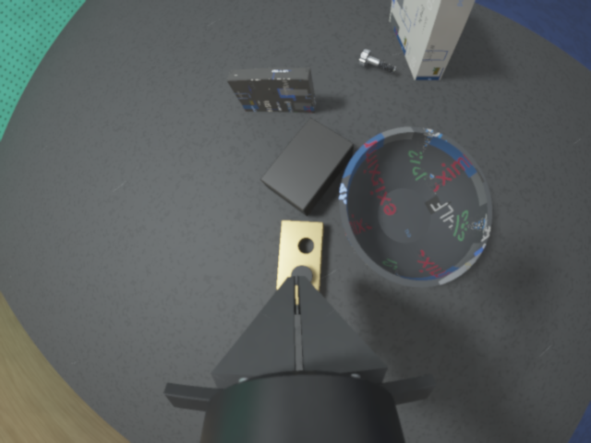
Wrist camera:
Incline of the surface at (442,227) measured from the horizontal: 44°
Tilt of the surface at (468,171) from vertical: 8°
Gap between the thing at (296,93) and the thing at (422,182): 0.069 m
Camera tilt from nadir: 13°
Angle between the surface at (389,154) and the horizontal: 64°
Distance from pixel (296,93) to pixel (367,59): 0.091 m
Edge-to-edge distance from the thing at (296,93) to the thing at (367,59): 0.063 m
